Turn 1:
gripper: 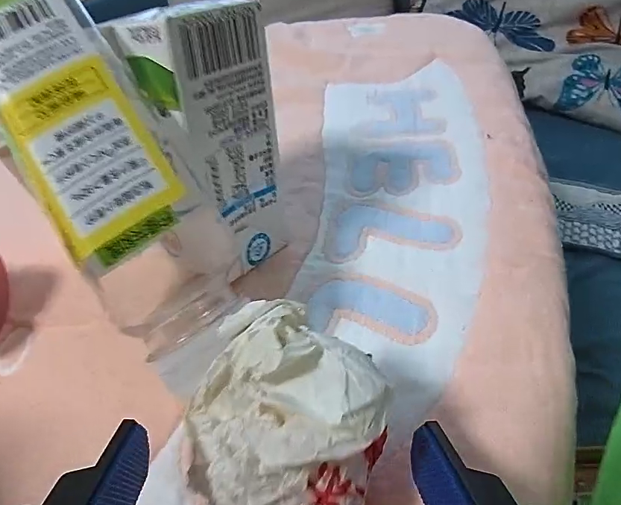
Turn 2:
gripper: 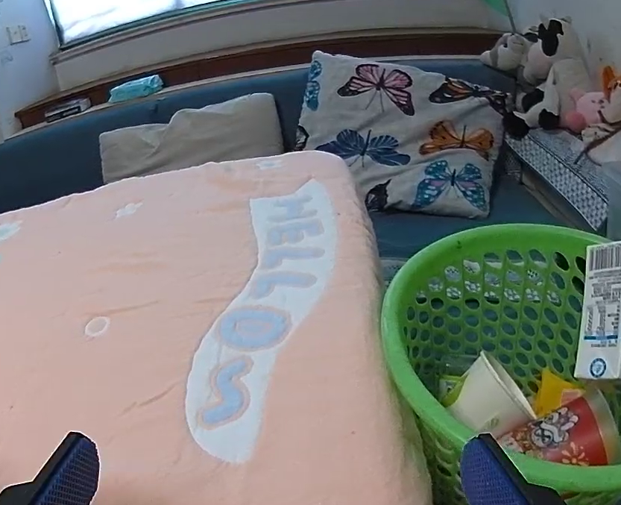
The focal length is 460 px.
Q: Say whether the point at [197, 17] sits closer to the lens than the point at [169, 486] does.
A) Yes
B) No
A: B
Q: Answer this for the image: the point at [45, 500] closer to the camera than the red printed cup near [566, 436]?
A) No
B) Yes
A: B
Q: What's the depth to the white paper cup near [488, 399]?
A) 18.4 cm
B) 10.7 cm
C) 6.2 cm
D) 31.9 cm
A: D
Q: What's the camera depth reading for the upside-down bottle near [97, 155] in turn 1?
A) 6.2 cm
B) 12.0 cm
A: B
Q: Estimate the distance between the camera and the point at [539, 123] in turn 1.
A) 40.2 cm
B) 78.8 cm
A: B
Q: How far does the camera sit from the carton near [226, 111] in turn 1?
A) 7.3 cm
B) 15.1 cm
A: B
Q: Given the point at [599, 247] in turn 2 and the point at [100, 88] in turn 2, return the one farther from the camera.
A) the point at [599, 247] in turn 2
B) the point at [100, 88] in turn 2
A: B
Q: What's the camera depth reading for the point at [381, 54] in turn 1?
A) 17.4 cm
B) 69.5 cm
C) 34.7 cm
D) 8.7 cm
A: C
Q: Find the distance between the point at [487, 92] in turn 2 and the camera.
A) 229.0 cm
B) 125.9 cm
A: B
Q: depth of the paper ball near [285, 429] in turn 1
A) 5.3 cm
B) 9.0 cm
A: B
